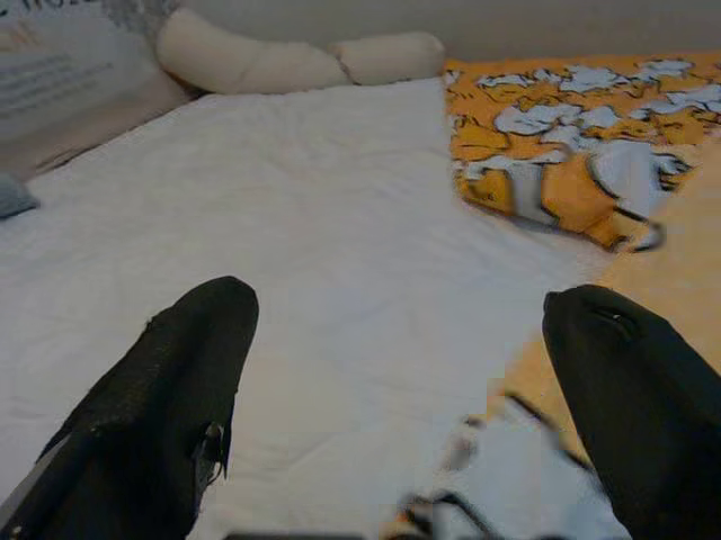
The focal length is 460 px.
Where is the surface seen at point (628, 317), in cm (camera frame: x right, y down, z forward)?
(4.4, 0.8, 7.7)

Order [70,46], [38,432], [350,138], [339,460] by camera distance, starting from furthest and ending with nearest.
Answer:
1. [70,46]
2. [350,138]
3. [38,432]
4. [339,460]

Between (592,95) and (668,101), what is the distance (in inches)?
5.04

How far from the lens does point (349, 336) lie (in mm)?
384

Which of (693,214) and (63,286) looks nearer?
(693,214)

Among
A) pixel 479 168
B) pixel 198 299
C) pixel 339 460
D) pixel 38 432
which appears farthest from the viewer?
pixel 479 168

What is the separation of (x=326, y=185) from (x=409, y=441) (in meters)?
0.435

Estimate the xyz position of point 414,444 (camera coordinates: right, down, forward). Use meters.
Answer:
(0.032, 0.110, 0.293)

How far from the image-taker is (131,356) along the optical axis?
2.67 inches

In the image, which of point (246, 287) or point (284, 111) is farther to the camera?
point (284, 111)

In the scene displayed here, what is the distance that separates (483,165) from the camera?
61.3 cm

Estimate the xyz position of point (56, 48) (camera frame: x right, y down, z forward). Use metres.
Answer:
(-0.619, -0.452, 0.929)

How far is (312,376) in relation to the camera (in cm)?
35.2

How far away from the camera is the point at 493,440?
0.894 ft

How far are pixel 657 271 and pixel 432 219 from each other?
0.800 ft

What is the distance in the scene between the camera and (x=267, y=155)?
0.790m

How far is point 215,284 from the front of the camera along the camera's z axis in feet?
0.310

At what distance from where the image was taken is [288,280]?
0.462m

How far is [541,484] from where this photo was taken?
0.832ft

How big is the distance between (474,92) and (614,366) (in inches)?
38.99

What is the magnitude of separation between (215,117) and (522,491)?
1.017m
